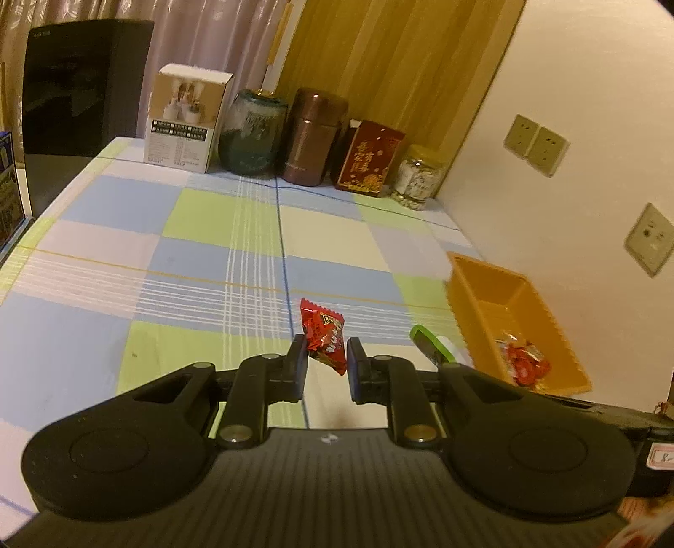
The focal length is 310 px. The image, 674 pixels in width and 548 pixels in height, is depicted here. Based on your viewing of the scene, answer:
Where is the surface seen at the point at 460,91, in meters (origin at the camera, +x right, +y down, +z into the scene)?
(0.332, -0.439, 0.651)

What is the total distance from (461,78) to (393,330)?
2.111ft

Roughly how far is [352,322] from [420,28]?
64.6cm

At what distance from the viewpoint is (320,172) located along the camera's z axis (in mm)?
642

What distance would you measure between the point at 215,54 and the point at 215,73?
917 millimetres

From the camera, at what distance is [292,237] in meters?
0.489

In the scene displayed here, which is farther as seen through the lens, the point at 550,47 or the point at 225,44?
the point at 225,44

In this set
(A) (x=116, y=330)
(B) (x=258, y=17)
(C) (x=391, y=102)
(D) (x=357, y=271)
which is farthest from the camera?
(B) (x=258, y=17)

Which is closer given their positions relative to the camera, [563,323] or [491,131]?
[563,323]

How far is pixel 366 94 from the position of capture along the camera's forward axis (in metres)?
0.630

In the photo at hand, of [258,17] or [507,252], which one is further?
[258,17]

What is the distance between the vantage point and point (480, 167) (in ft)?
2.280

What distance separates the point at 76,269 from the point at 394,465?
392 mm

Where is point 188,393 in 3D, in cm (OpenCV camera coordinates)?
(-3.7, 3.4, 7.4)

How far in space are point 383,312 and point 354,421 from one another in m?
0.172

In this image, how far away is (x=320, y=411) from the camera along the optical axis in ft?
0.911

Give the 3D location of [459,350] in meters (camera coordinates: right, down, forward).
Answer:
(0.184, 0.117, 0.403)

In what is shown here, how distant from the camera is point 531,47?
0.502 meters

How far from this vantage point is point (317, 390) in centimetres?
29.7

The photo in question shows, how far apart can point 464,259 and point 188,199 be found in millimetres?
459

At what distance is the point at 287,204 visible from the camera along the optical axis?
565 mm

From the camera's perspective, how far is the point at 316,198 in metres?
0.616

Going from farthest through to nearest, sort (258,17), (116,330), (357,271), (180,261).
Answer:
(258,17)
(357,271)
(180,261)
(116,330)
